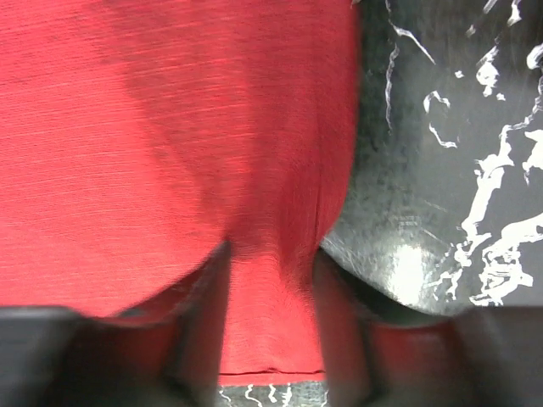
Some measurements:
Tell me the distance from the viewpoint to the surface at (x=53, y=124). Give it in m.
0.119 meters
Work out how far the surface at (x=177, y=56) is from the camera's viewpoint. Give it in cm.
10.5 centimeters
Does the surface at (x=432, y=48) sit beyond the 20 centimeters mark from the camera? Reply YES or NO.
NO
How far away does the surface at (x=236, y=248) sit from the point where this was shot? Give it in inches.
5.9 inches
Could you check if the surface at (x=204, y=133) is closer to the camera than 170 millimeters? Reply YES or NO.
YES
